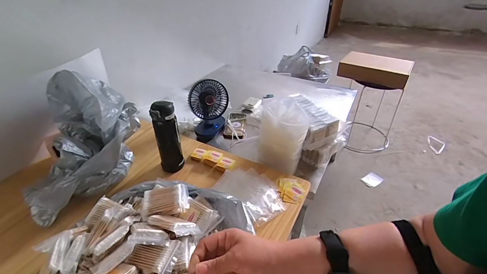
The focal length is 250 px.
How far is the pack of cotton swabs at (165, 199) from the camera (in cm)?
50.8
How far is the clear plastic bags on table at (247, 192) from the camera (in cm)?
66.8
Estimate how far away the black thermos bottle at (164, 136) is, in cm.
69.7
